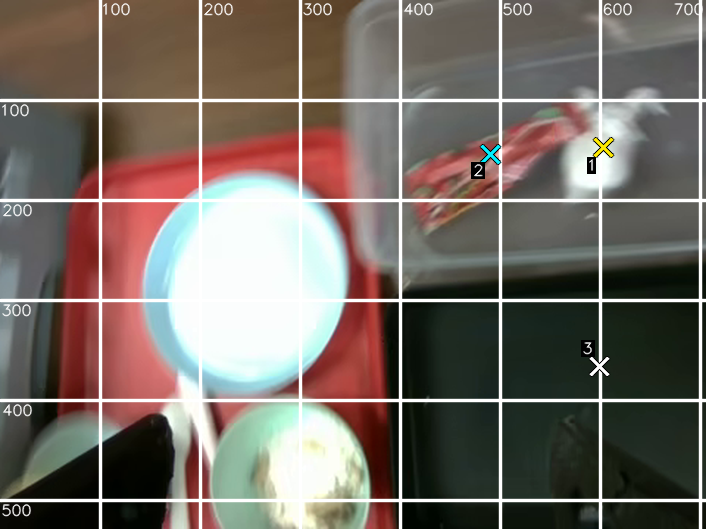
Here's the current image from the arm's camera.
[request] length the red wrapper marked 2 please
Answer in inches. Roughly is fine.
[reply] About 5 inches
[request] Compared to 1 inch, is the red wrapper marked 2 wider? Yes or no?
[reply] Yes
